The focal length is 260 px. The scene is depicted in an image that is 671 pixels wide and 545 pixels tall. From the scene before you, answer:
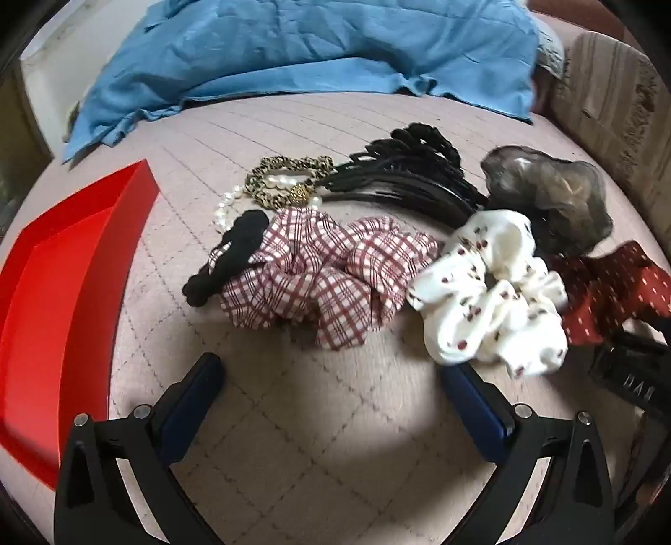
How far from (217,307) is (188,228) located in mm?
70

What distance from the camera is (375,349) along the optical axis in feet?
0.36

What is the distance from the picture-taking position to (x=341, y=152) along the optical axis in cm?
19.7

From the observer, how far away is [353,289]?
9.1 cm

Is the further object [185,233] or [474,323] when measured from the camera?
[185,233]

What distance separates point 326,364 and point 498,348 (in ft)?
0.23

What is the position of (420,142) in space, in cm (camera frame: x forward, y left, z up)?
(12.9, -5.1, 8.2)

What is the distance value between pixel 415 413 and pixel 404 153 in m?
0.14

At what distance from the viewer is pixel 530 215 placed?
100mm

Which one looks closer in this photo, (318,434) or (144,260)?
(318,434)

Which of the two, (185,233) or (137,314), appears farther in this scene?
(185,233)

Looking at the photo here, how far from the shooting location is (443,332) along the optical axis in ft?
0.27

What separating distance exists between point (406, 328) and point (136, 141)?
44.2 cm

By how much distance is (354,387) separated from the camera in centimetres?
9.9

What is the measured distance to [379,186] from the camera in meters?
0.15

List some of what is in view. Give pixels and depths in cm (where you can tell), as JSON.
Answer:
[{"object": "grey organza bow", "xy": [550, 201]}, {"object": "pearl bracelet", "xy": [226, 209]}, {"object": "white cherry scrunchie", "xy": [490, 302], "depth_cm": 8.0}, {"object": "black box", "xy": [629, 377]}, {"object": "leopard scrunchie", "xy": [289, 180]}, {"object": "blue cloth", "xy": [293, 55]}]

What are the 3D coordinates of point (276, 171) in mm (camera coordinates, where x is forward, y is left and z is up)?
(167, 40, 77)

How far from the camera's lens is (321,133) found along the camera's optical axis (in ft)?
0.72
